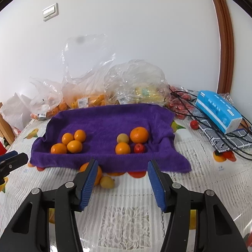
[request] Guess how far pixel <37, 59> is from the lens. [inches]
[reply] Roughly 16.7 in from the viewpoint.
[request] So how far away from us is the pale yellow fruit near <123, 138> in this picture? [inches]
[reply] Approximately 10.5 in.
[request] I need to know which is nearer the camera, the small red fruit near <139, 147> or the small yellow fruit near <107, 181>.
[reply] It looks like the small yellow fruit is nearer.
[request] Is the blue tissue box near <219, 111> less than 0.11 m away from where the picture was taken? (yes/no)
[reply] no
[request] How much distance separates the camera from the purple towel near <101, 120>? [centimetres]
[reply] I'd say 37.2 cm.
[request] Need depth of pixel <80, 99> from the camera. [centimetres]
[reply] It's roughly 44.8 cm from the lens.
